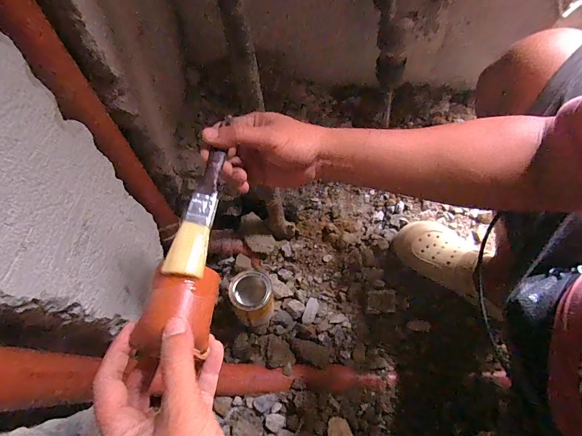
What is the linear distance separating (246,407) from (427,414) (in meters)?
0.338

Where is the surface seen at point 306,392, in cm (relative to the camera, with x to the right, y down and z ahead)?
(2.9, 32.1, 61.5)

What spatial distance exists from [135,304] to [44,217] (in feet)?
0.758

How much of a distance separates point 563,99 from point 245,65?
1.761 feet

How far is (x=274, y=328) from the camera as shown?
703 mm

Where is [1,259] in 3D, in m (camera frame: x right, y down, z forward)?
(-0.224, 0.032, 0.258)

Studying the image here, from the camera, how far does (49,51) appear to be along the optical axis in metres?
0.319

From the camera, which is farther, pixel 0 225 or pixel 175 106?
pixel 175 106

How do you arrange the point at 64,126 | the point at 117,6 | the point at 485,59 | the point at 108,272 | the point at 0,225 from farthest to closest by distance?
the point at 485,59 → the point at 117,6 → the point at 108,272 → the point at 64,126 → the point at 0,225

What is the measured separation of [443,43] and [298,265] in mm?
557

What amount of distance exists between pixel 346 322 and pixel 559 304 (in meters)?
0.391

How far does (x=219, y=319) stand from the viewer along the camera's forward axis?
28.24 inches

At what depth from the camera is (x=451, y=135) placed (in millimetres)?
360

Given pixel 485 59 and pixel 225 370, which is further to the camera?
pixel 485 59

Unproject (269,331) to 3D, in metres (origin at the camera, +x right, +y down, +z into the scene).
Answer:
(-0.046, 0.239, 0.701)

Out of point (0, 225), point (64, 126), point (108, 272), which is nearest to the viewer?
point (0, 225)

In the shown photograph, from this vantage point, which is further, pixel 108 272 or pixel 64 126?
pixel 108 272

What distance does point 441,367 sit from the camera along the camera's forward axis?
66.3 centimetres

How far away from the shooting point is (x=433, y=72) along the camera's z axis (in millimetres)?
756

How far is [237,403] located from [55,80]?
59.1 cm

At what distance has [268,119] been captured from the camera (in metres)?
0.356

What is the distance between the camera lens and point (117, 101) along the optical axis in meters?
0.456

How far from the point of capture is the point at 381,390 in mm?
639
